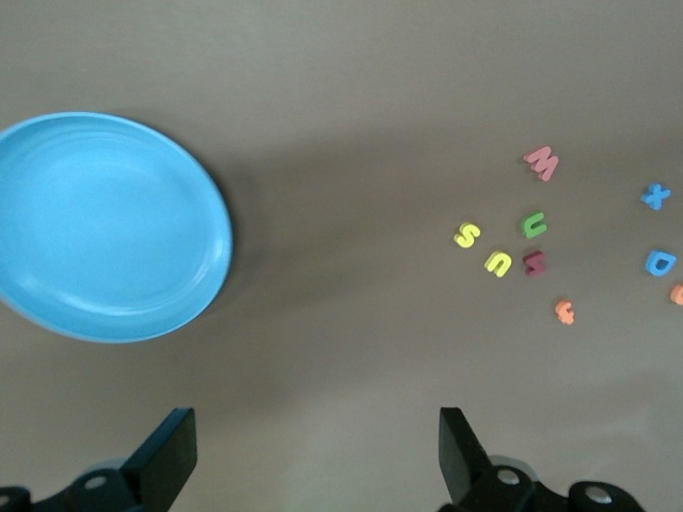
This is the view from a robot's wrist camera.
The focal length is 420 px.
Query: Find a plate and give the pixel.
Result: [108, 224]
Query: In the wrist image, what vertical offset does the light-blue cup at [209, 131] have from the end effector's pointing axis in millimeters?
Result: Not visible
